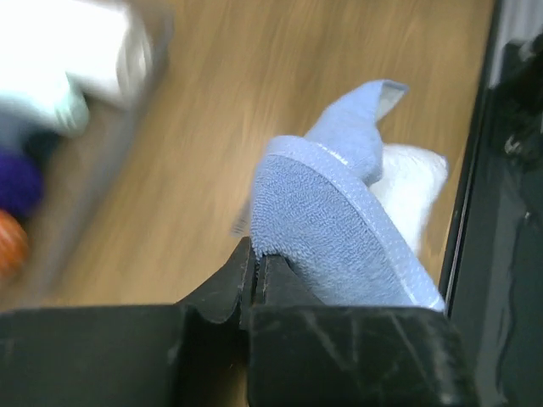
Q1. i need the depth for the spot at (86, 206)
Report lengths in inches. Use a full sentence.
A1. The spot at (86, 206) appears at a camera distance of 16.5 inches.

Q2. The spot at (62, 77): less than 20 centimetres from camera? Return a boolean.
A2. False

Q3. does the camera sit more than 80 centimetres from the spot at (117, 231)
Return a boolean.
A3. False

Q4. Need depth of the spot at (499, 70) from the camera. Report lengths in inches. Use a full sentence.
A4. Relative to the camera, the spot at (499, 70) sits at a depth of 19.8 inches.

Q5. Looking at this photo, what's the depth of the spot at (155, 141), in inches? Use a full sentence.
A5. From the viewpoint of this photo, the spot at (155, 141) is 17.6 inches away.

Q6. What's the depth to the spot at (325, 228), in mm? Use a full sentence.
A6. From the lens, the spot at (325, 228) is about 129 millimetres away.

